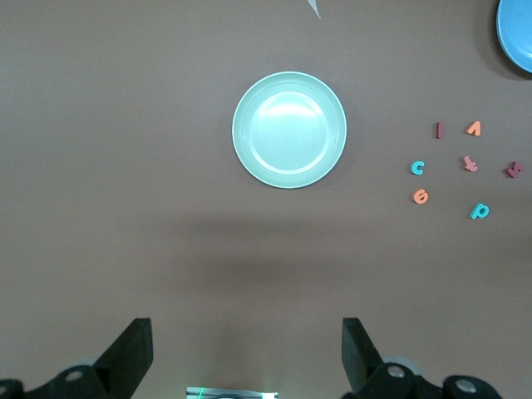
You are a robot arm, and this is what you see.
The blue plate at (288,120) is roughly 0.195 m across.
